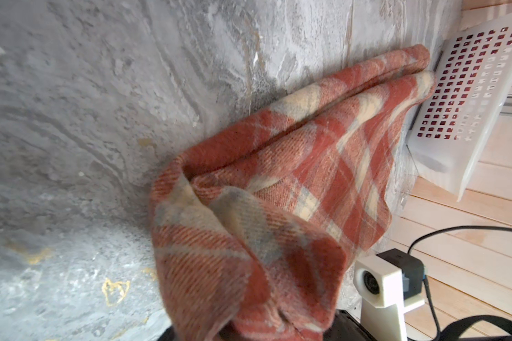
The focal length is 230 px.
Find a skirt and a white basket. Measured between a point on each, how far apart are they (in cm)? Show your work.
Skirt: pixel (292, 190), depth ≈ 18.4 cm
White basket: pixel (470, 97), depth ≈ 35.2 cm
Difference across the image ≈ 32.8 cm
Depth difference = 35.2 - 18.4 = 16.8 cm
Total distance = √(difference across the image² + depth difference²) = √(32.8² + 16.8²) = 36.9 cm
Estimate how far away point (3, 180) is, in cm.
8.1
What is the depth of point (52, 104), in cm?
8.3
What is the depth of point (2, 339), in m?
0.10
